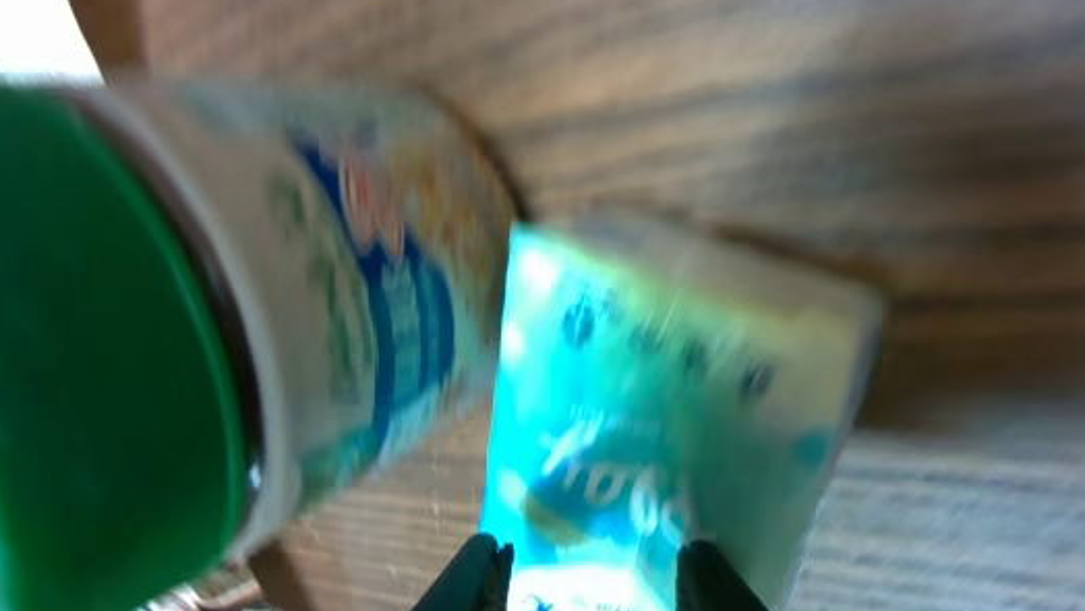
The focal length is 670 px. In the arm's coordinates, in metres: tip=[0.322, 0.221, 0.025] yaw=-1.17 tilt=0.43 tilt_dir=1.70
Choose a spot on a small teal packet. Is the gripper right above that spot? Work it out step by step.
Small teal packet: pixel (688, 348)
Spot straight below the gripper: (615, 564)
Error right in the image ≈ 0.007 m
Error up in the image ≈ 0.032 m
Image right, in the arm's axes = (cos(yaw), sin(yaw)) = (cos(-1.17), sin(-1.17)) = (0.390, -0.921)
Image up, in the arm's axes = (-sin(yaw), cos(yaw)) = (0.921, 0.390)
Move = error right · image right + error up · image up = 0.007 · (0.390, -0.921) + 0.032 · (0.921, 0.390) = (0.032, 0.006) m
Target = tip + move = (0.322, 0.221) + (0.032, 0.006) = (0.354, 0.227) m
Length of the move = √(0.032² + 0.006²) = 0.033 m
Lined up (within 0.02 m)? 0.033 ≥ 0.02, so no
